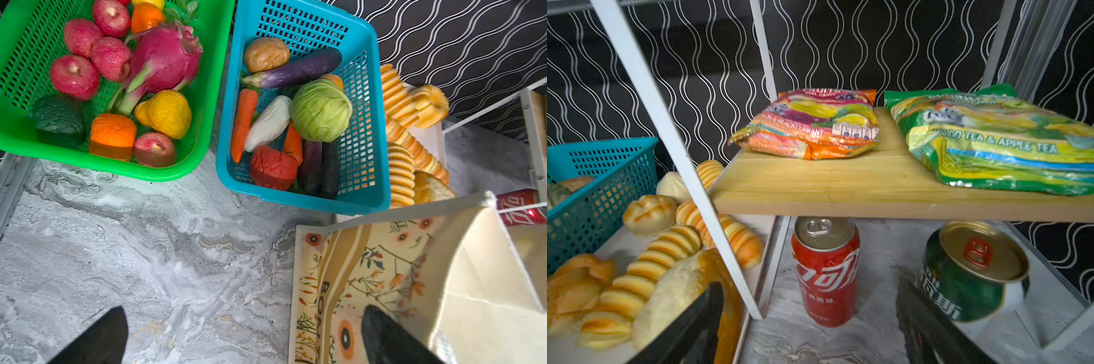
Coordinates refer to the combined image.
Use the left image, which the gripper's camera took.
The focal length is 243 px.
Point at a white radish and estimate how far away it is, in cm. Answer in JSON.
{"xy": [268, 125], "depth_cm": 40.2}
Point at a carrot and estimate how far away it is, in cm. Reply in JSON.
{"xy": [243, 122], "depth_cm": 38.5}
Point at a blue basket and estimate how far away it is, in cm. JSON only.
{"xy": [369, 92], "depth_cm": 42.6}
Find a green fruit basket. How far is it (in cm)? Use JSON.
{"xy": [213, 74], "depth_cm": 34.6}
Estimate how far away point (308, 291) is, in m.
0.390
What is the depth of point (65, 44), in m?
0.361
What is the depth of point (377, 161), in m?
0.382
